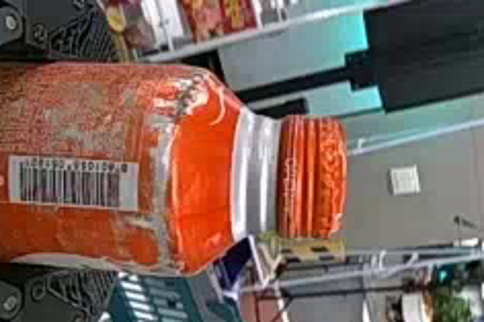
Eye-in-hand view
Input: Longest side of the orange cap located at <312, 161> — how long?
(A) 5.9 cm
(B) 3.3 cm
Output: (B)
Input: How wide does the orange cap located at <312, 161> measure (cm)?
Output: 1.9 cm
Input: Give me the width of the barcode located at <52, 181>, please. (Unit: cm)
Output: 1.2 cm
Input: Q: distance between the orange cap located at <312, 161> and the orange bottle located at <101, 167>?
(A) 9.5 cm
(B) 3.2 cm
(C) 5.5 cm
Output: (C)
